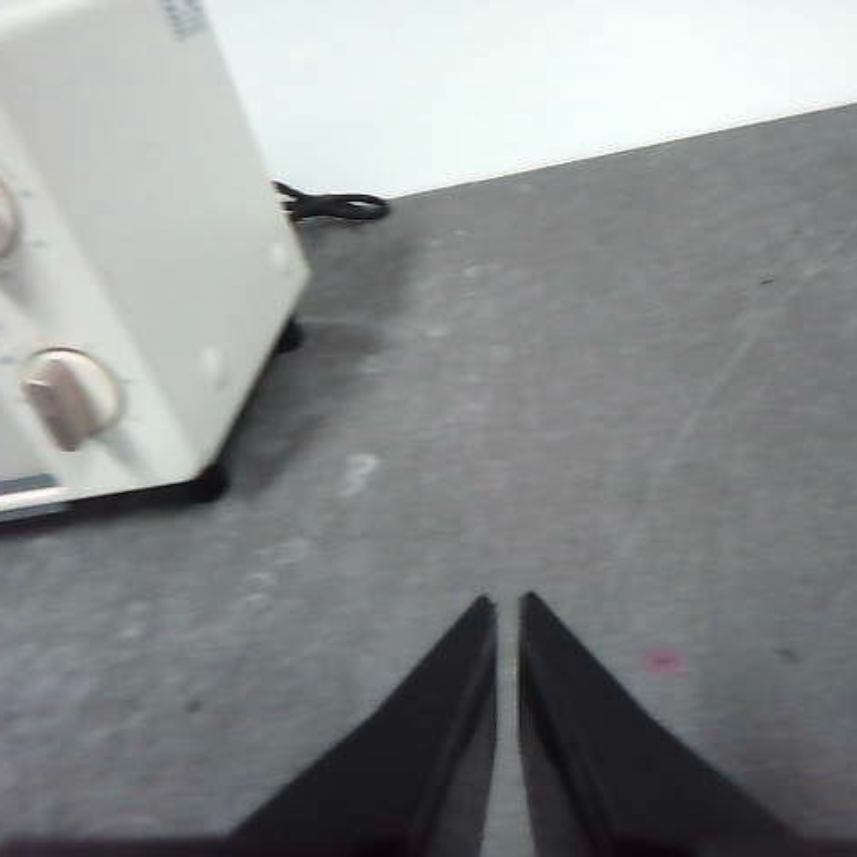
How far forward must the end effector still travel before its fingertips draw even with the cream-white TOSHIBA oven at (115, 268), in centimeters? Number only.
19.6
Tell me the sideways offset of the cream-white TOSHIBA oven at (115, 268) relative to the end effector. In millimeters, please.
left 144
